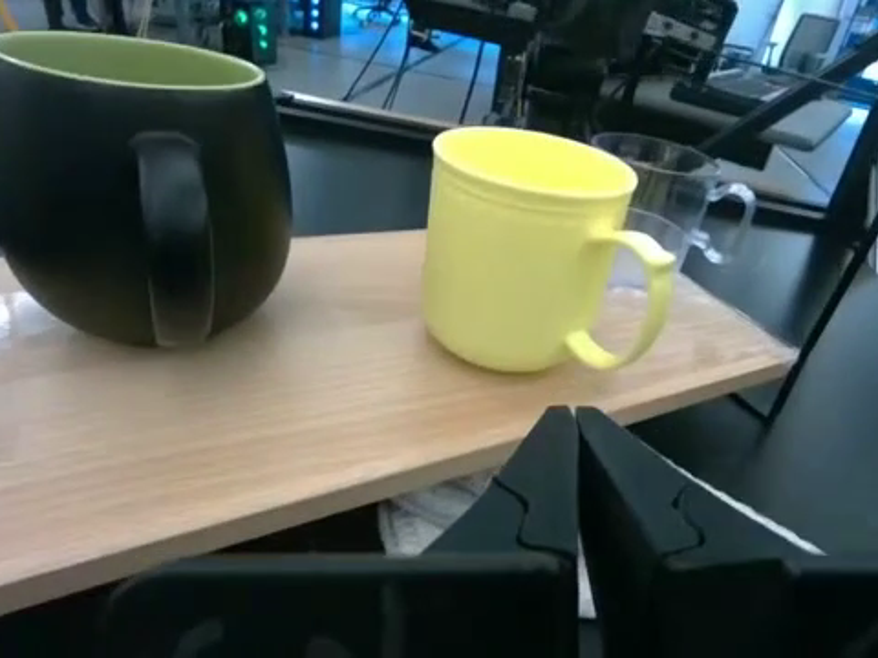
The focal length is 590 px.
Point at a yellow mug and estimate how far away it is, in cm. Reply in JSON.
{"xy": [525, 247], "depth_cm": 23.9}
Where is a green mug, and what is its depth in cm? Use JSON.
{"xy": [132, 183], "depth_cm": 19.4}
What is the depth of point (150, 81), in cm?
24.6
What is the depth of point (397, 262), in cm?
35.2
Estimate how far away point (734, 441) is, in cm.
32.9
